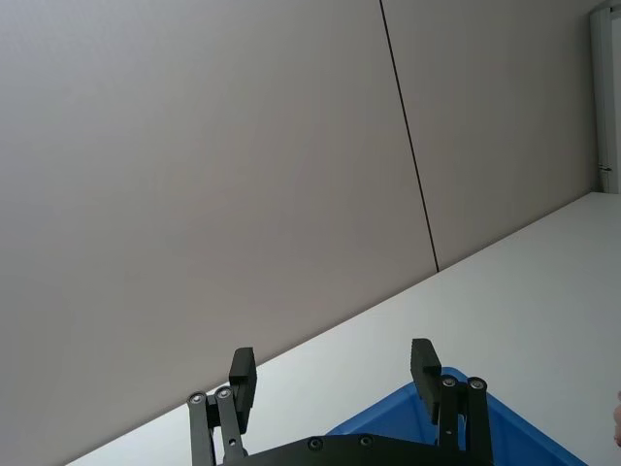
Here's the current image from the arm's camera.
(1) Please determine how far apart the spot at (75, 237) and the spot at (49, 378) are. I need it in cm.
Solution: 18.3 centimeters
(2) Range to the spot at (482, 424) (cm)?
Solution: 14.3 centimeters
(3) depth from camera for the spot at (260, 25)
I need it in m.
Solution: 0.510 meters
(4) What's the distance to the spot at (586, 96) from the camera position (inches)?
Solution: 30.2 inches
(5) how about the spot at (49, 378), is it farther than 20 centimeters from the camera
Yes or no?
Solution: yes
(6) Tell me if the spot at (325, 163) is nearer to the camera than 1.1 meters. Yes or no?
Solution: yes
